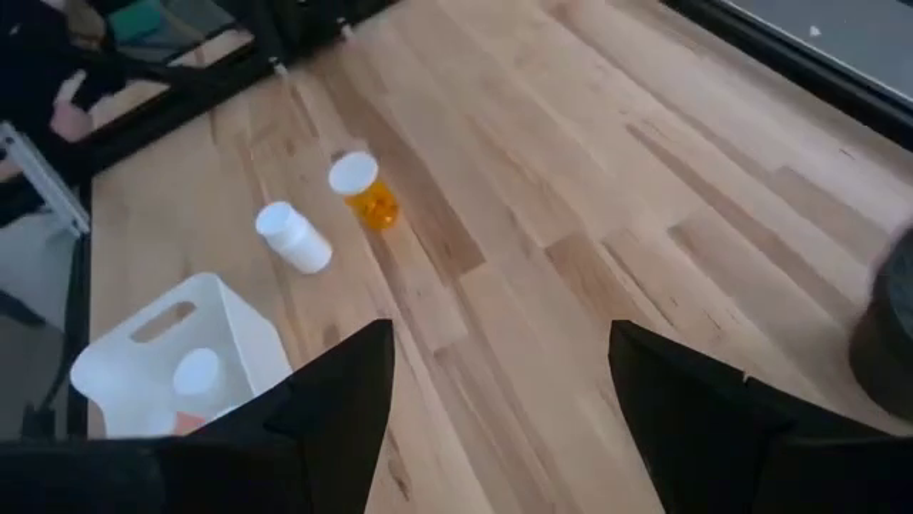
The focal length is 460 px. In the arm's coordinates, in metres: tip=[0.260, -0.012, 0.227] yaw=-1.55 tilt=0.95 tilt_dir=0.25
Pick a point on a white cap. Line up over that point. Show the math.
White cap: pixel (353, 172)
Spot straight below the gripper: (593, 469)
Offset right in the picture ≈ -0.167 m
Offset up in the picture ≈ 0.240 m
Picture right, in the arm's axes = (cos(yaw), sin(yaw)) = (cos(-1.55), sin(-1.55)) = (0.021, -1.000)
Picture up, in the arm's axes = (-sin(yaw), cos(yaw)) = (1.000, 0.021)
Move = offset right · picture right + offset up · picture up = -0.167 · (0.021, -1.000) + 0.240 · (1.000, 0.021) = (0.236, 0.172) m
Goal = tip + move = (0.260, -0.012) + (0.236, 0.172) = (0.496, 0.160) m
Distance to move = √(0.236² + 0.172²) = 0.292 m
Lined up before moving (within 0.02 m)? 0.292 ≥ 0.02, so no
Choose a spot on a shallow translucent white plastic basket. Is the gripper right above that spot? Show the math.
Shallow translucent white plastic basket: pixel (121, 373)
Spot straight below the gripper: (593, 469)
Offset right in the picture ≈ -0.370 m
Offset up in the picture ≈ 0.080 m
Picture right, in the arm's axes = (cos(yaw), sin(yaw)) = (cos(-1.55), sin(-1.55)) = (0.021, -1.000)
Picture up, in the arm's axes = (-sin(yaw), cos(yaw)) = (1.000, 0.021)
Move = offset right · picture right + offset up · picture up = -0.370 · (0.021, -1.000) + 0.080 · (1.000, 0.021) = (0.072, 0.372) m
Goal = tip + move = (0.260, -0.012) + (0.072, 0.372) = (0.332, 0.360) m
Distance to move = √(0.072² + 0.372²) = 0.379 m
Lined up (within 0.02 m)? 0.379 ≥ 0.02, so no
